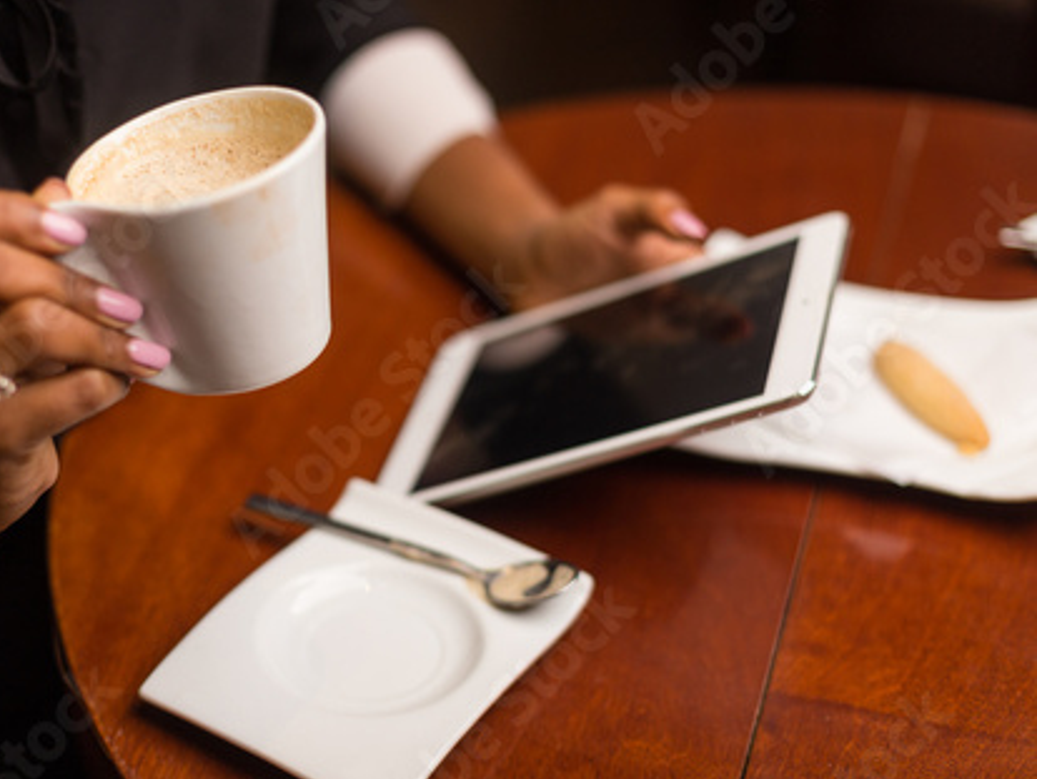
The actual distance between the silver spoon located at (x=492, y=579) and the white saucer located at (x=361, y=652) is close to 5.2 centimeters.
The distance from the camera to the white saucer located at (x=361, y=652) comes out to 55.3 centimeters.
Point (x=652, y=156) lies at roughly 80.9 centimeters from the camera.
